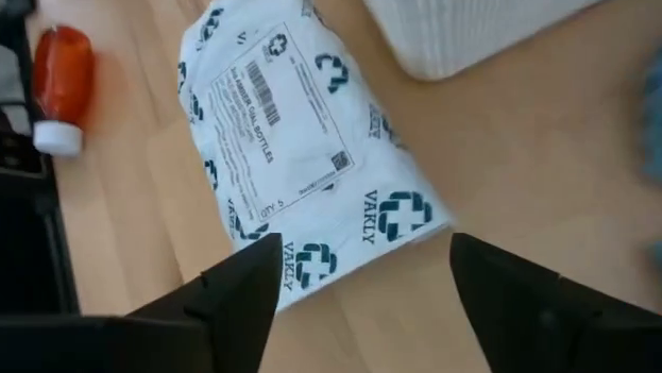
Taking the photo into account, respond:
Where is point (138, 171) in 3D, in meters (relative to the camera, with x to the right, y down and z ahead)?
(-0.147, -0.011, 0.263)

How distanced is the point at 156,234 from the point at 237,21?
6.11 inches

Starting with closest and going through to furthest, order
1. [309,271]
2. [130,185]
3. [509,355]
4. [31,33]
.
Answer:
1. [509,355]
2. [309,271]
3. [130,185]
4. [31,33]

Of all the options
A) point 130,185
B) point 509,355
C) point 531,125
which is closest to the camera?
point 509,355

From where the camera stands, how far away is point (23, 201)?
0.924 feet

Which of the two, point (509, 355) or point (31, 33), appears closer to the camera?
point (509, 355)

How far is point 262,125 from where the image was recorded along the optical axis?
0.184 meters

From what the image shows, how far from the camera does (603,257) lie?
0.165 metres

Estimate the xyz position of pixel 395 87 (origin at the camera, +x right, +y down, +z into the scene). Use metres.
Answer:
(0.040, -0.062, 0.215)

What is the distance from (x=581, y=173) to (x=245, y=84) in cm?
18.4

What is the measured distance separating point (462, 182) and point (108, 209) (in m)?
0.257

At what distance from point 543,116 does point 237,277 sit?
18.6cm

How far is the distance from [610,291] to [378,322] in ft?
0.371

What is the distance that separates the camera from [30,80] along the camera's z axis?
1.078 ft

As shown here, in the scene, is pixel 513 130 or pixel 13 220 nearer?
pixel 513 130

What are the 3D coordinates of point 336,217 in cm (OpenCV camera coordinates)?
(0.3, 1.4, 16.2)

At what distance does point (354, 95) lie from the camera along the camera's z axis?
0.170 meters

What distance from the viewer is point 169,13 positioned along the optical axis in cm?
28.8

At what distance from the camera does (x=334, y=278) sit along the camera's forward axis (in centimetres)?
16.1

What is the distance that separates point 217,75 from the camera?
19.8cm

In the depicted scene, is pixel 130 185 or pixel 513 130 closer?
pixel 513 130

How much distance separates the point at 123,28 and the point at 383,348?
33.2cm

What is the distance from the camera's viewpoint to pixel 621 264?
16.3 centimetres
